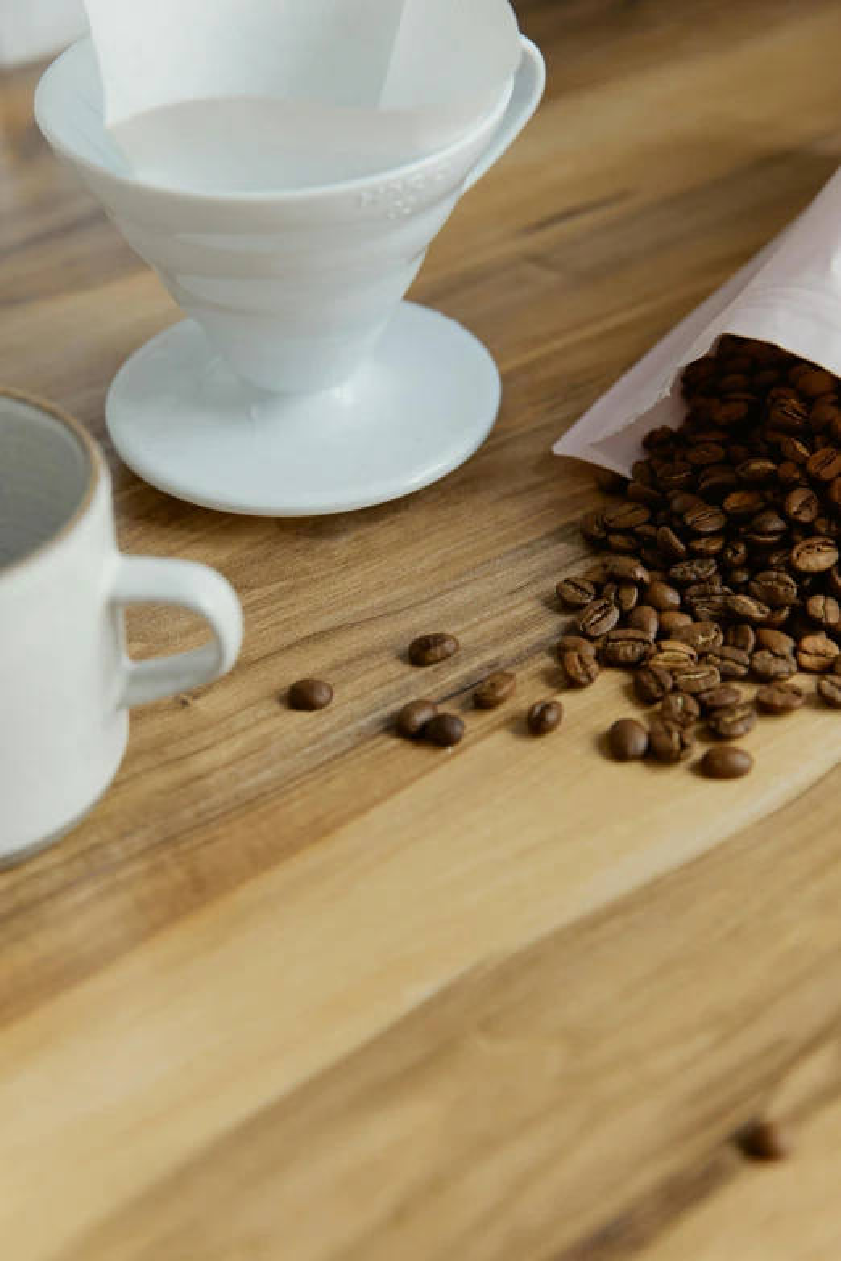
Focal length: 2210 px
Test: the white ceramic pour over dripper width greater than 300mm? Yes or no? no
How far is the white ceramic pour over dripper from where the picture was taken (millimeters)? 509mm
